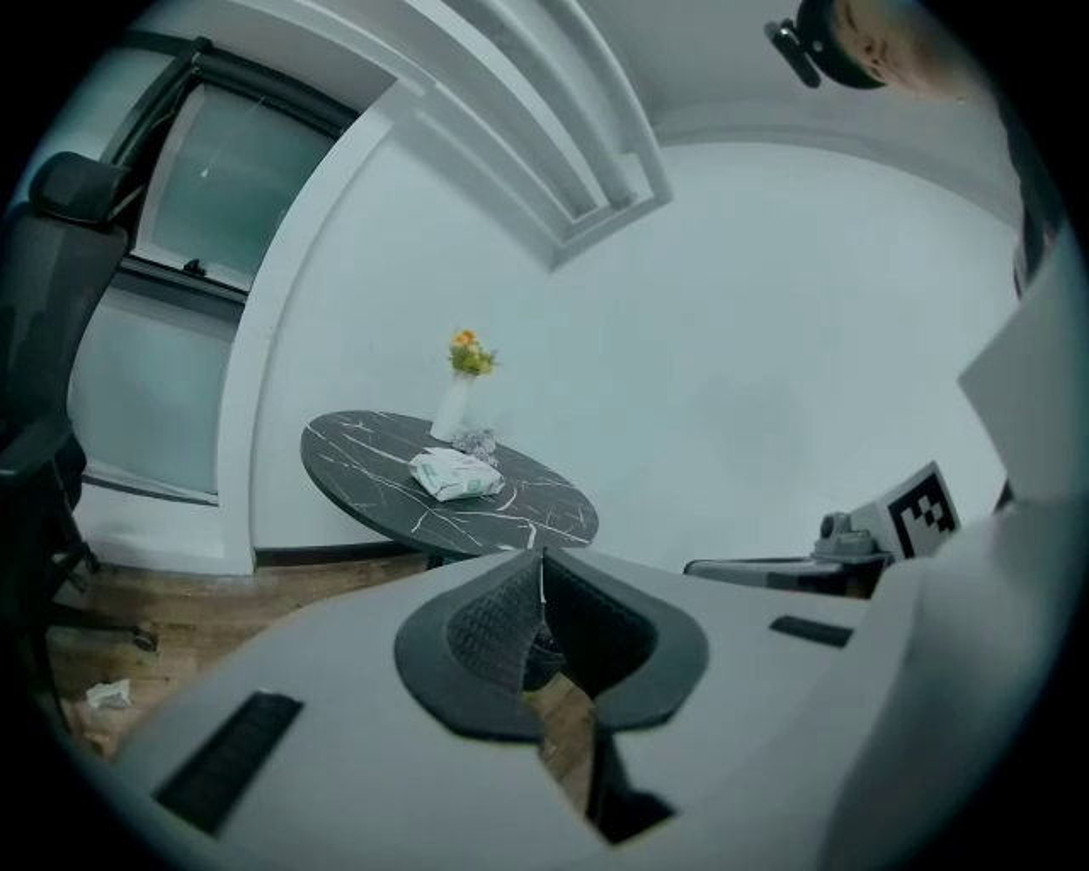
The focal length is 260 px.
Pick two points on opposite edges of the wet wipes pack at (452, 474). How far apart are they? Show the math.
Actual span ≈ 18.5 cm
Endpoints: (410, 474), (501, 474)
Span in the image = 501 − 410 = 91 px
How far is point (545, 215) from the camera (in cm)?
104.2
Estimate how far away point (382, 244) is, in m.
0.642
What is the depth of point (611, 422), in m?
0.905
